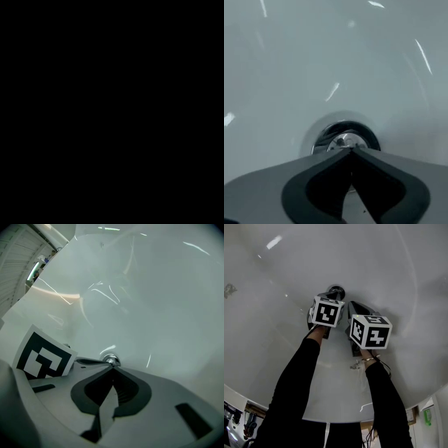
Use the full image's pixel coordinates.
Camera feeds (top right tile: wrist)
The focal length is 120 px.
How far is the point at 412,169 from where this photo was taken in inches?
2.65

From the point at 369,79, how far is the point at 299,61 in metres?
0.070

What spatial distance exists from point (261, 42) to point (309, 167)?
4.88 inches

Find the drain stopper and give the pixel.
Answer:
[343, 140]

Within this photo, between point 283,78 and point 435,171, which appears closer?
point 435,171

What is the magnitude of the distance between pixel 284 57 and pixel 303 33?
0.031 m

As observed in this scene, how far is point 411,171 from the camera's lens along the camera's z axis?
6.6 centimetres

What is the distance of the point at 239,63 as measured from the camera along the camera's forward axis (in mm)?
105

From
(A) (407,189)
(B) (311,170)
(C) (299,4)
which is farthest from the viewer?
(C) (299,4)

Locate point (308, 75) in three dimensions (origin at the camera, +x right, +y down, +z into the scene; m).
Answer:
(-0.026, -0.033, 0.109)

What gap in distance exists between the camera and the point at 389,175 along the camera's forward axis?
6.6 centimetres

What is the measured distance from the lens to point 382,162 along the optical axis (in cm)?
8.0

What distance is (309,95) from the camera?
112mm

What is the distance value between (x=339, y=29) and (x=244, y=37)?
4.20 inches

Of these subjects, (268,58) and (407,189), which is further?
(268,58)

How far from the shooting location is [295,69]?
108 millimetres

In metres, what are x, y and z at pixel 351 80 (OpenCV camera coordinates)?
(0.014, -0.030, 0.113)

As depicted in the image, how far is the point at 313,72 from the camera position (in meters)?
0.109
